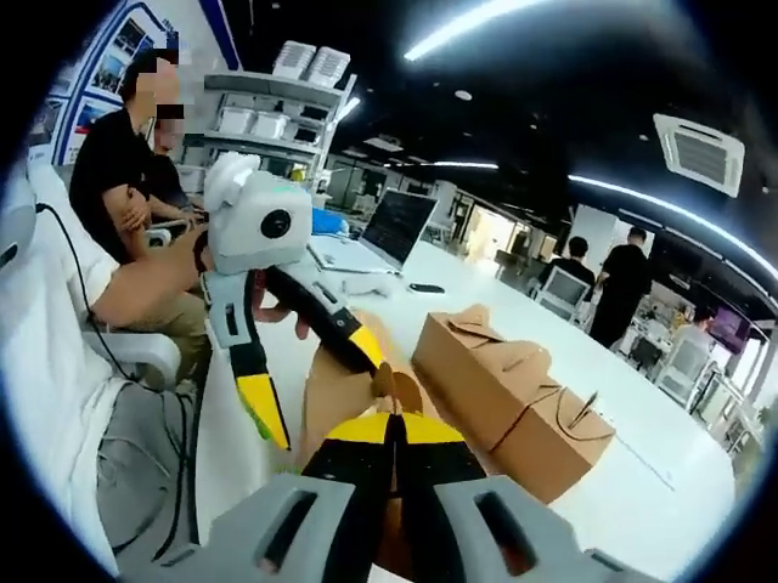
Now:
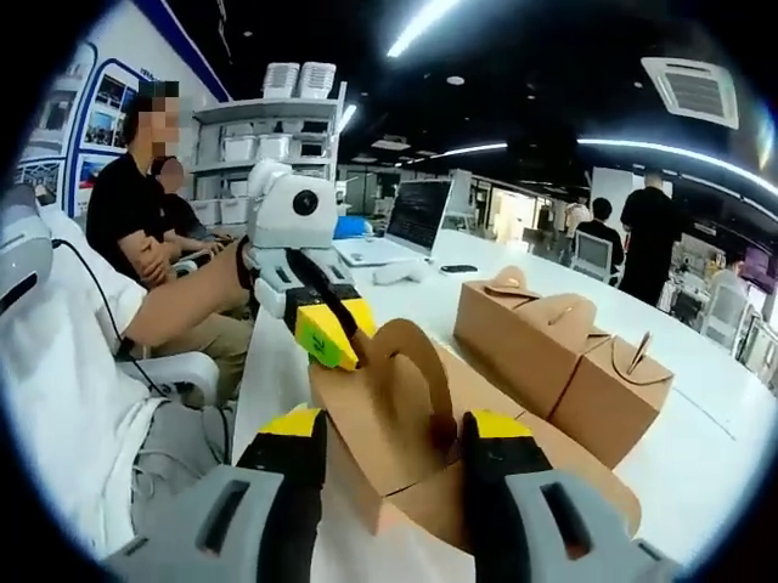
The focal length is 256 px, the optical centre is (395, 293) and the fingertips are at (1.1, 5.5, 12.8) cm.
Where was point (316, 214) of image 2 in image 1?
[288, 235]
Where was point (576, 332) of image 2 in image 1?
[528, 381]
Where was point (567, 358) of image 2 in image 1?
[514, 406]
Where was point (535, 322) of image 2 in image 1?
[490, 366]
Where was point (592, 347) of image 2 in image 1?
[540, 398]
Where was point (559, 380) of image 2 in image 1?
[504, 423]
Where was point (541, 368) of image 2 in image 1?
[489, 409]
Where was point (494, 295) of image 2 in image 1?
[456, 332]
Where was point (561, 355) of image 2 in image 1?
[509, 401]
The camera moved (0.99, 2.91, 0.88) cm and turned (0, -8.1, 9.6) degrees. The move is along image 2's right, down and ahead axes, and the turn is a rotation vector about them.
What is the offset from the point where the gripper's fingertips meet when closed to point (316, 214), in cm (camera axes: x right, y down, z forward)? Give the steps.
Match in image 1: (288, 235)
Lens distortion: too large to triangulate
Estimated depth ≈ 20.3 cm
Right of the camera ≈ -6.7 cm
Down from the camera ≈ -6.7 cm
Offset = (right, down, depth) − fingertips = (-6.7, -6.7, 20.3) − (1.1, 5.5, 12.8) = (-7.8, -12.2, 7.5) cm
Between the fingers? no
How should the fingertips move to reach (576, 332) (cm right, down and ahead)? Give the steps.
Match in image 1: (528, 381)
Lens distortion: too large to triangulate
Estimated depth ≈ 19.4 cm
Right of the camera ≈ 17.0 cm
Down from the camera ≈ 3.6 cm
Offset = (right, down, depth) − fingertips = (17.0, 3.6, 19.4) − (1.1, 5.5, 12.8) = (15.9, -1.9, 6.6) cm
Between the fingers? no
